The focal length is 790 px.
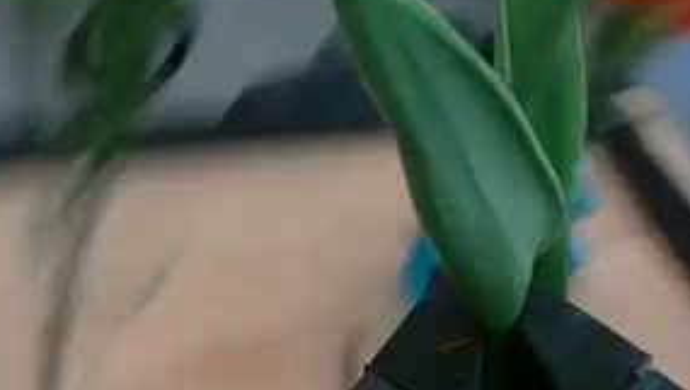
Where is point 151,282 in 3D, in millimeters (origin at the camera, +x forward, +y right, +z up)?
(412, -98, -45)

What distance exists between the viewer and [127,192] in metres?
0.438

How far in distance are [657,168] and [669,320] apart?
0.609 ft

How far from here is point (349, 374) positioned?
1.445 feet

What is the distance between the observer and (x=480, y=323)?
0.287 feet

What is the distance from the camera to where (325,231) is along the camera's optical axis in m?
0.496

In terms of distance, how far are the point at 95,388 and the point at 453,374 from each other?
324 millimetres

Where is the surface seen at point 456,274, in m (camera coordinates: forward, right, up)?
(0.092, 0.013, -0.009)

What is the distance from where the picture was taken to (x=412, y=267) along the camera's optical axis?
19.62 inches

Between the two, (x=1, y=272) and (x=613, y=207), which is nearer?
(x=1, y=272)

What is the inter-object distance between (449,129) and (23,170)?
37.0 cm

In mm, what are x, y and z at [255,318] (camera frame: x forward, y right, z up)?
(431, -47, -67)

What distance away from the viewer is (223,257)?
0.445 meters

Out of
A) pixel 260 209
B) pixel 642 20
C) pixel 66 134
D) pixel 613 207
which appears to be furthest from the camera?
pixel 613 207

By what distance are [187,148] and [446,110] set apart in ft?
1.326

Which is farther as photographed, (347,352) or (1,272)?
(347,352)

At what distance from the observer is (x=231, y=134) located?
1.612 ft

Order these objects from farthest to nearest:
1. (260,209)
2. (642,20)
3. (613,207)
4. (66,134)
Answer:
1. (613,207)
2. (260,209)
3. (66,134)
4. (642,20)

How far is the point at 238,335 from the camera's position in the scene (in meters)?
0.419

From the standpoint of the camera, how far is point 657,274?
0.665 meters

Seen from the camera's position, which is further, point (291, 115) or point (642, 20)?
point (291, 115)

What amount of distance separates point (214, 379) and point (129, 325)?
0.049 metres

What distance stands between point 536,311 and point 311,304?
1.231 ft
